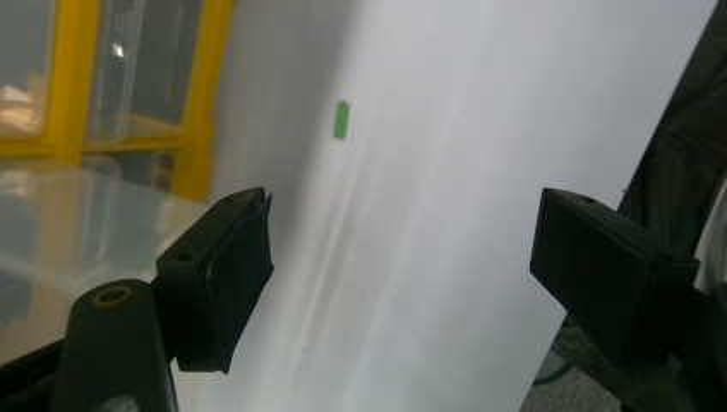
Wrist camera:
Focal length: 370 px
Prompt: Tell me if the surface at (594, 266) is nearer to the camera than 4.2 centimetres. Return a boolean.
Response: False

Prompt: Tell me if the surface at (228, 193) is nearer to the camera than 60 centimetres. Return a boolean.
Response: True

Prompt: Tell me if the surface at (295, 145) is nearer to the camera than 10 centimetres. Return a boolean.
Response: False

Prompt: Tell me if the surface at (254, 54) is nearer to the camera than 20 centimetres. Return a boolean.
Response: False

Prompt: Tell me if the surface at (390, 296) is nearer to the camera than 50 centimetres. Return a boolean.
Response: True

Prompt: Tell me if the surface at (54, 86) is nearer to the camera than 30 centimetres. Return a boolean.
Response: True

